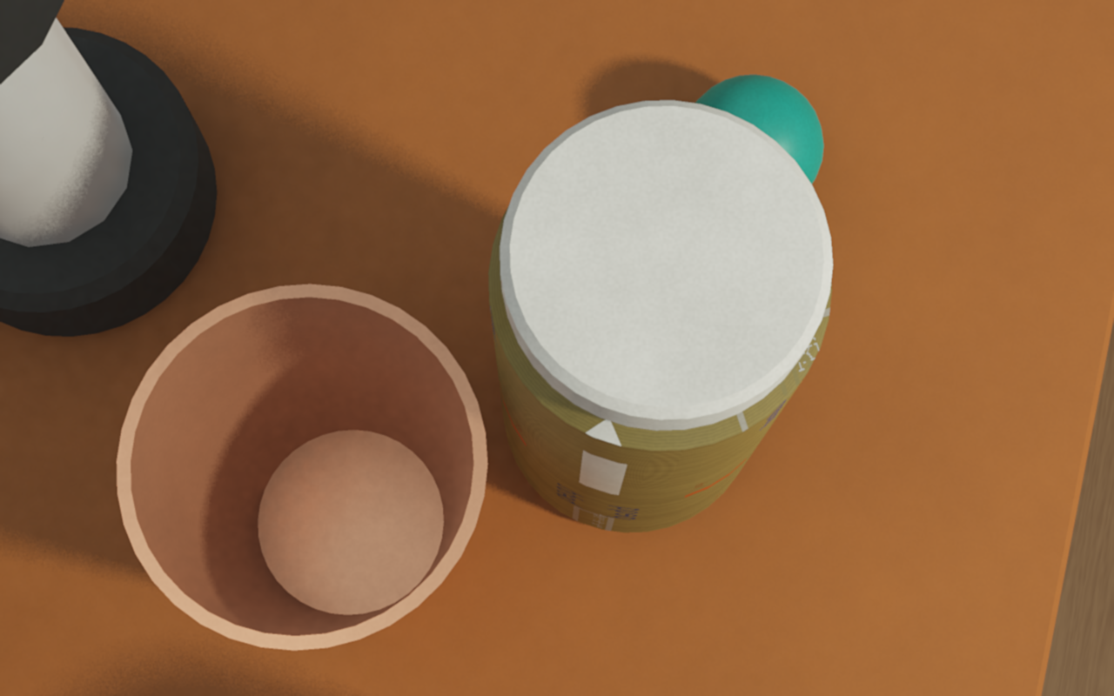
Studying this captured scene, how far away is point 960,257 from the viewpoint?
0.487 metres

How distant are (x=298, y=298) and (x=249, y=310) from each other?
11 mm

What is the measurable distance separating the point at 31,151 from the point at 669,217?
16.1 centimetres

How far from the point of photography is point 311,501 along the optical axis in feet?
1.527

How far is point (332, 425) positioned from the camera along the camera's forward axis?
46.5 cm

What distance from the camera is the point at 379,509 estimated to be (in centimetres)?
46.5

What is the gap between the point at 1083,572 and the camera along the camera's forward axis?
121.6cm

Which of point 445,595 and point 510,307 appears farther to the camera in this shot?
point 445,595

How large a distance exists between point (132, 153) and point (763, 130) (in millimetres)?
170

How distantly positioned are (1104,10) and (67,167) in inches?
11.92

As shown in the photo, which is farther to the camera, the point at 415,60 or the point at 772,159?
the point at 415,60

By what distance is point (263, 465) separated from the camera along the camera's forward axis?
1.500 feet

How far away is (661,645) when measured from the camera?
1.512ft

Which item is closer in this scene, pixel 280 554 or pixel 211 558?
pixel 211 558

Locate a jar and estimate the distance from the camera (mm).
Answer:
(654, 309), 324 mm

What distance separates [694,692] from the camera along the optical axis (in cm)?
45.8

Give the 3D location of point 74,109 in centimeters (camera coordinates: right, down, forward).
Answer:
(-11.5, -5.7, 40.3)

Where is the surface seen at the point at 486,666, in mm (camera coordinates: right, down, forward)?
(-19, 86, 459)
